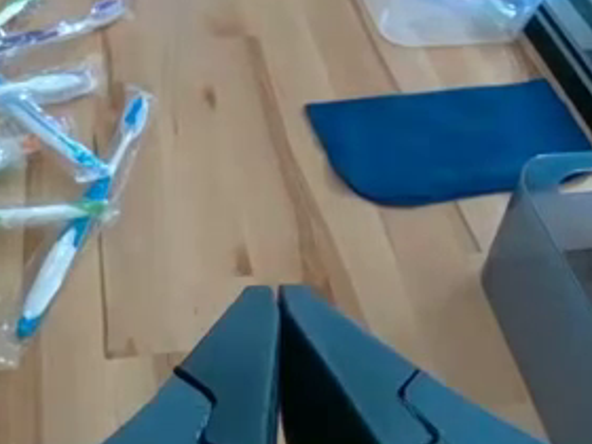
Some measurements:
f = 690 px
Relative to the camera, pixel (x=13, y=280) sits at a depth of 37.0 cm.
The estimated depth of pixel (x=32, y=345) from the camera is 35.0 cm.
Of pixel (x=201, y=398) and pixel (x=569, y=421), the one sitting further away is pixel (x=569, y=421).
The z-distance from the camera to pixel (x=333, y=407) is 7.7 cm.
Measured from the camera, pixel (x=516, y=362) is 39.5 cm away.
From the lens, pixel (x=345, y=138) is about 48.1 cm away.
